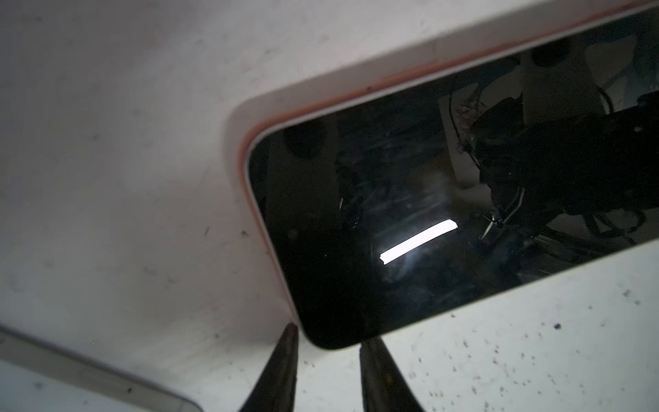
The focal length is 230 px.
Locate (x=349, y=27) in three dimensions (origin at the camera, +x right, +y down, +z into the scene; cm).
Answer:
(0.7, -4.8, 6.9)

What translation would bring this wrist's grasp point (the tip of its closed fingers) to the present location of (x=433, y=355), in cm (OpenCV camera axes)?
(5.0, 1.6, 1.3)

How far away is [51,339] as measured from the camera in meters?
0.086

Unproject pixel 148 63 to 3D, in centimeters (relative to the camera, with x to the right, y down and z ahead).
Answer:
(-5.2, -3.7, 6.7)

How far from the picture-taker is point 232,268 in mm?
87

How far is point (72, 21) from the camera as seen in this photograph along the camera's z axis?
63 millimetres

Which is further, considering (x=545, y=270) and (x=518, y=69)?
(x=545, y=270)

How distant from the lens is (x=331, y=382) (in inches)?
4.12

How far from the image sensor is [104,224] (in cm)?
7.8

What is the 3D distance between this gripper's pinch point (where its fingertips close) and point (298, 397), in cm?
3.6

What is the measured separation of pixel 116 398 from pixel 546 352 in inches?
7.42

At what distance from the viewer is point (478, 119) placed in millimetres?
77

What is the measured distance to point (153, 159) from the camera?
0.074 m

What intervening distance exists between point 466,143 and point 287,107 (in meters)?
0.061

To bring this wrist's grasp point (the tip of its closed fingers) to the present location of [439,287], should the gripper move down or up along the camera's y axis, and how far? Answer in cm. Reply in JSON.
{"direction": "up", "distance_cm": 1.8}

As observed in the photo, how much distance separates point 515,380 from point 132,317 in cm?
17.5

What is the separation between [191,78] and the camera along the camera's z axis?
0.228 feet

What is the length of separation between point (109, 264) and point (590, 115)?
0.568 ft

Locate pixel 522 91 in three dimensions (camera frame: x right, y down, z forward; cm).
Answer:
(6.4, -3.4, 7.6)

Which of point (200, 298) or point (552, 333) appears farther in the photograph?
point (552, 333)

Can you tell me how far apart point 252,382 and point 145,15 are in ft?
0.420

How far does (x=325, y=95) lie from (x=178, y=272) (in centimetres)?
7.8

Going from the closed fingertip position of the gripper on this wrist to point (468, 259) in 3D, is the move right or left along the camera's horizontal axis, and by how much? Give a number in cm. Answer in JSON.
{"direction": "right", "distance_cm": 5.5}

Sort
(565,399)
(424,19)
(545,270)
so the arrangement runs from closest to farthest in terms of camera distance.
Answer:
(424,19) < (545,270) < (565,399)

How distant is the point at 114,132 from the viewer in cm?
7.1

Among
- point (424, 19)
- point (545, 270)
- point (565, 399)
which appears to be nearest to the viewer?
point (424, 19)

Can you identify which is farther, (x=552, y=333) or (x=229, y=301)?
(x=552, y=333)
